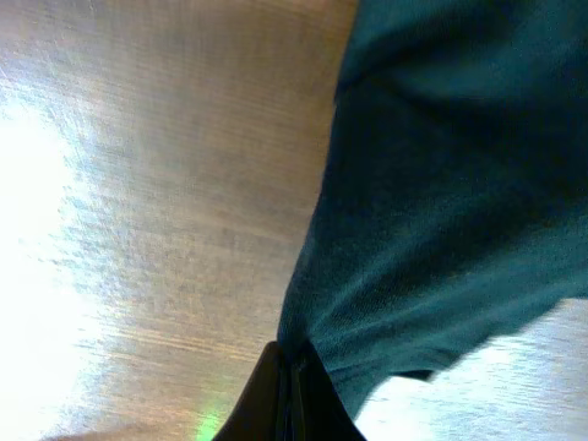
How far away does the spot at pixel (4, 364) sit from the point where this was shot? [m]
~0.19 m
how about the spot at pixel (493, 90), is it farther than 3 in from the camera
Yes
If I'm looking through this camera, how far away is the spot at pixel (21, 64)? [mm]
~112 mm
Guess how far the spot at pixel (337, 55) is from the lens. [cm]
~11 cm
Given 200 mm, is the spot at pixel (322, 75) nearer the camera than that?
Yes
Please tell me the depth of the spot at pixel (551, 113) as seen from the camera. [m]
~0.12 m
